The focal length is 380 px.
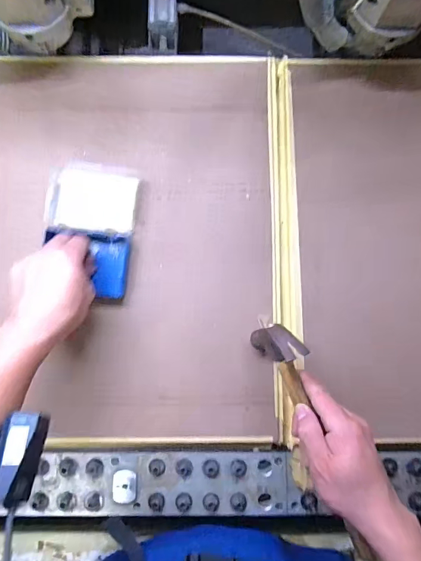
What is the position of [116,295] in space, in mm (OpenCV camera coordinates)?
(-118, 19, 480)

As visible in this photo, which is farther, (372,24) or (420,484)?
(420,484)

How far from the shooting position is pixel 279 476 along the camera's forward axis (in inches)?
19.38

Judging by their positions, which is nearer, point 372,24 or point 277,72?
point 372,24

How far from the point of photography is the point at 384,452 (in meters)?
0.501

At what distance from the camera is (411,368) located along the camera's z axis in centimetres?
50.8

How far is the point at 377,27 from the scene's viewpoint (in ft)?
1.407

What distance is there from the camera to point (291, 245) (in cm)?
50.5

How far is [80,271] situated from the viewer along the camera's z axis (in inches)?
16.54

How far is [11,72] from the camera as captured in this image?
0.528 meters

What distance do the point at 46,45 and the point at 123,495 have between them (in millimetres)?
564

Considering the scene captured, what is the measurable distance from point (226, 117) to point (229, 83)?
0.047 metres

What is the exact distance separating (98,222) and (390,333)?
1.364 ft

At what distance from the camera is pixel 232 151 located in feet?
1.690

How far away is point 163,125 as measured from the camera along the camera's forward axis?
0.512 meters

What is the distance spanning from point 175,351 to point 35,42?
1.333ft

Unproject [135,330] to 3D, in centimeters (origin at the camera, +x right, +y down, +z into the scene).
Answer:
(-9.5, 6.4, 48.5)

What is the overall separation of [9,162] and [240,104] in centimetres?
31.7

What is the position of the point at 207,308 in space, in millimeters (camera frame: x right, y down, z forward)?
(-4, 36, 500)

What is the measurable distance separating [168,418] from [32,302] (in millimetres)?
217
